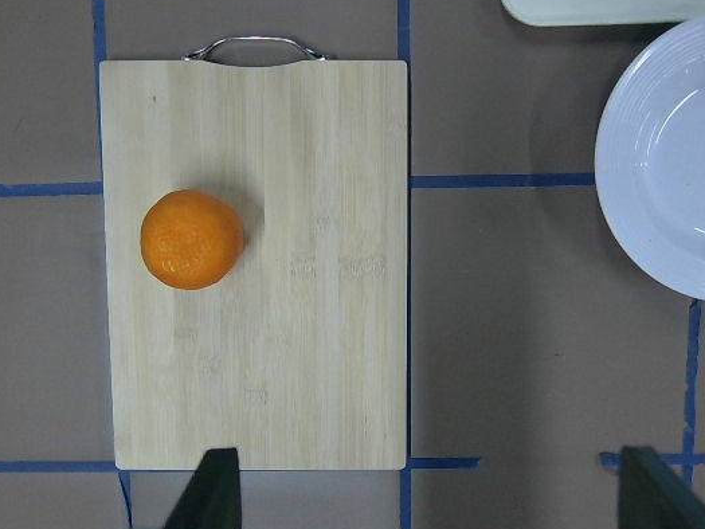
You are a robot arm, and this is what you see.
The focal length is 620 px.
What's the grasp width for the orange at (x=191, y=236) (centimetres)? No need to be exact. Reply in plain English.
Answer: Measured across, the orange at (x=191, y=236) comes to 7 cm.
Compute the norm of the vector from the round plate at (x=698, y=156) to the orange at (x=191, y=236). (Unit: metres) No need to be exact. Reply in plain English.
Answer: The estimated distance from the orange at (x=191, y=236) to the round plate at (x=698, y=156) is 0.40 m.
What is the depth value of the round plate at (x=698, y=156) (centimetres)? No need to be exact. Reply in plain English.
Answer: The round plate at (x=698, y=156) sits 50 cm from the camera.
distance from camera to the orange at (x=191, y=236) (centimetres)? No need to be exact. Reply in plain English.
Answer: The orange at (x=191, y=236) sits 43 cm from the camera.
